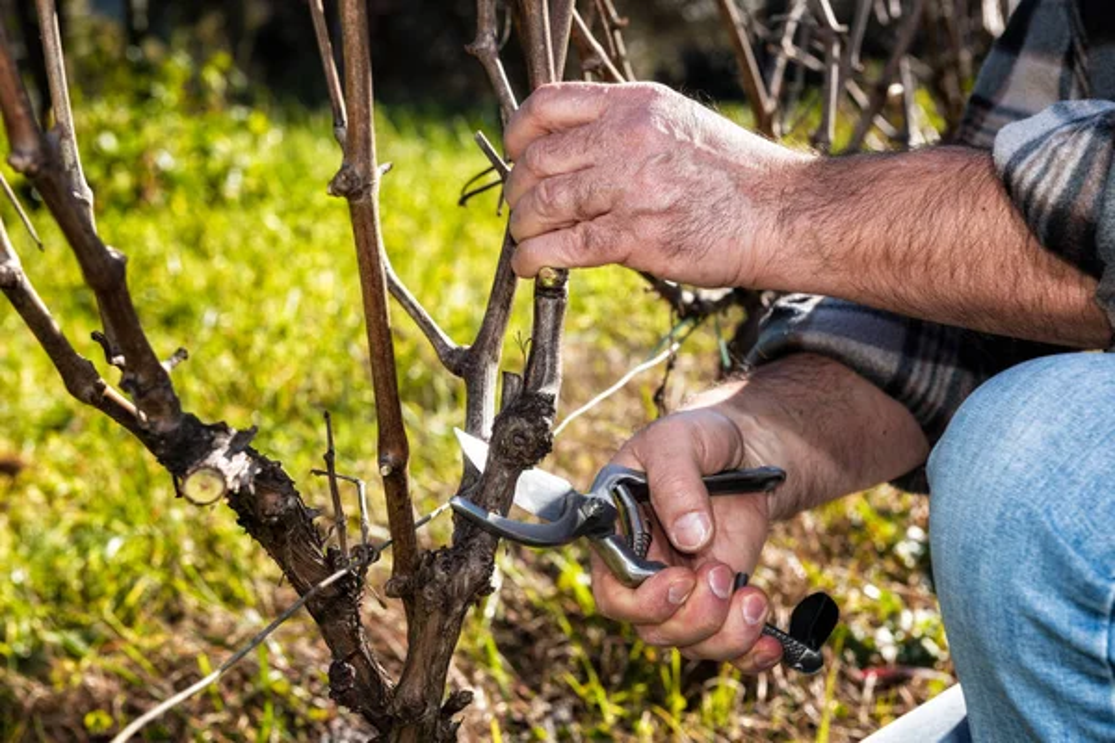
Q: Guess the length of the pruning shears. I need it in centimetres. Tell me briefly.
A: 20.0 centimeters.
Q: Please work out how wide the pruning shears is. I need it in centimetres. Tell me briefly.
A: Just about 5.2 centimeters.
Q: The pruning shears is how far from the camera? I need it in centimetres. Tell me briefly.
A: It's roughly 97.0 centimeters from the lens.
